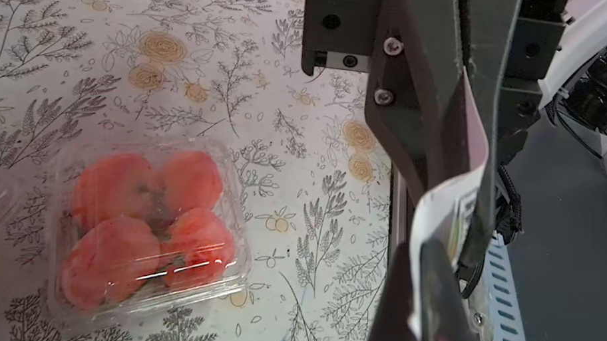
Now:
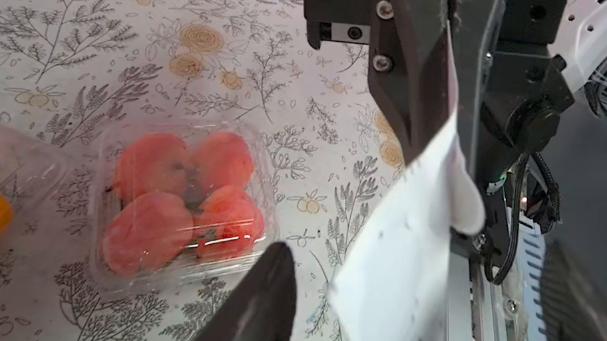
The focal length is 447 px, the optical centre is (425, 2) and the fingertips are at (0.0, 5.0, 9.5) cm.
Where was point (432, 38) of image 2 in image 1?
[450, 85]
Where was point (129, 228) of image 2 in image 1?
[91, 258]
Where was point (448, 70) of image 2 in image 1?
[469, 120]
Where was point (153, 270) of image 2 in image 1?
[117, 303]
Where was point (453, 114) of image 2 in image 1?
[478, 170]
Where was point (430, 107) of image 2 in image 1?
[450, 158]
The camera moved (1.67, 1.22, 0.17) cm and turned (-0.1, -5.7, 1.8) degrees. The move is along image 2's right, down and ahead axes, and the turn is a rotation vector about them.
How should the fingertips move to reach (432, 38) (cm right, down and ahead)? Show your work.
In image 1: (450, 85)
Lens distortion: small
Corrected for the turn = (450, 85) rotated by (0.1, 5.7, -1.8) degrees = (498, 84)
Shift in x = 498 - 432 = 66 px
Pixels from centre = 498 - 425 = 73 px
Depth = (focal length × move right - pixels from centre × move ahead) / shift = (447 × 1.67 - 73 × 0.17) / 66 = (746.49 - 12.41) / 66 = 734.08 / 66 = 11.1 cm
Right of the camera = (x - centre x) × depth / focal length = (432 - 425) × 11.1 / 447 = 0.2 cm
Down from the camera = (y - centre y) × depth / focal length = (38 - 2) × 11.1 / 447 = 0.9 cm
Offset = (right, down, depth) - fingertips = (0.2, 0.9, 11.1) - (0.0, 5.0, 9.5) = (0.2, -4.1, 1.6) cm
Between the fingers? no
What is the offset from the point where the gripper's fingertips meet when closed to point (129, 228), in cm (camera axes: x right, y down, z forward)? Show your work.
In image 1: (91, 258)
Lens distortion: small
Corrected for the turn = (91, 258) rotated by (0.1, 5.7, -1.8) degrees = (163, 250)
Shift in x = 163 - 129 = 34 px
Pixels from centre = 163 - 425 = -262 px
Depth = (focal length × move right - pixels from centre × move ahead) / shift = (447 × 1.67 - (-262) × 0.17) / 34 = (746.49 - (-44.54)) / 34 = 791.03 / 34 = 23.3 cm
Right of the camera ≈ -15.4 cm
Down from the camera ≈ 11.0 cm
Offset = (right, down, depth) - fingertips = (-15.4, 11.0, 23.3) - (0.0, 5.0, 9.5) = (-15.4, 6.0, 13.8) cm
Between the fingers? no
